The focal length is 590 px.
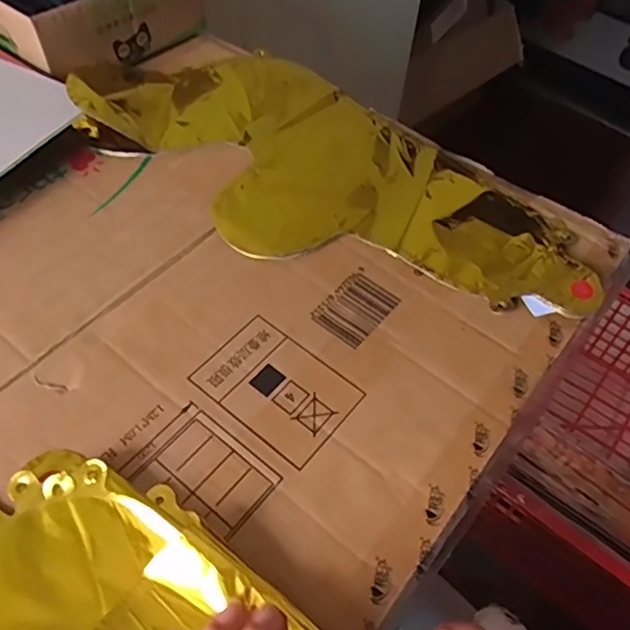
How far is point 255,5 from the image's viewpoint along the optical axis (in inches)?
61.74

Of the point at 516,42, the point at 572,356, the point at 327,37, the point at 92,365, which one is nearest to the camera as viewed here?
the point at 92,365

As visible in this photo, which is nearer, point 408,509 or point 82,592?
point 82,592

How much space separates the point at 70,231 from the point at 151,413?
0.169 m

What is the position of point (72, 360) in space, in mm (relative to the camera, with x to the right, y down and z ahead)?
(-150, 28, 367)

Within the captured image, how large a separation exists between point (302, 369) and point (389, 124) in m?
0.270

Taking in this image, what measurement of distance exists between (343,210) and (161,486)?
242 mm

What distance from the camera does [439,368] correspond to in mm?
384

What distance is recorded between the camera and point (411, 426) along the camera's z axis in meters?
0.357

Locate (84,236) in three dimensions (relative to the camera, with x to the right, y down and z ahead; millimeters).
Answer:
(-168, -57, 433)

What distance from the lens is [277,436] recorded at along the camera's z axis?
1.139ft

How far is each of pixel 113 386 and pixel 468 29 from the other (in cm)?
174.2

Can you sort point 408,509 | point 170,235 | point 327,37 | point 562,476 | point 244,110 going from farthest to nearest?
point 327,37 → point 562,476 → point 244,110 → point 170,235 → point 408,509

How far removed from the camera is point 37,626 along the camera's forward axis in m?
0.278

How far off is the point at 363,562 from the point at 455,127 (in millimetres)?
1977

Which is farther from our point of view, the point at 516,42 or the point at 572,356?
the point at 516,42

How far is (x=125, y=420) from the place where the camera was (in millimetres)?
346

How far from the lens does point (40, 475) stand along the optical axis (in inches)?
12.60

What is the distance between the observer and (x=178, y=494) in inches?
12.73

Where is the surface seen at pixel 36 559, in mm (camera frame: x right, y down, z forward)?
(-139, 122, 296)

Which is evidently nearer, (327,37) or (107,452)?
(107,452)

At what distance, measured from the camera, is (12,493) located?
1.027 ft

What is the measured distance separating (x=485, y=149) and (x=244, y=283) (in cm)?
185.4
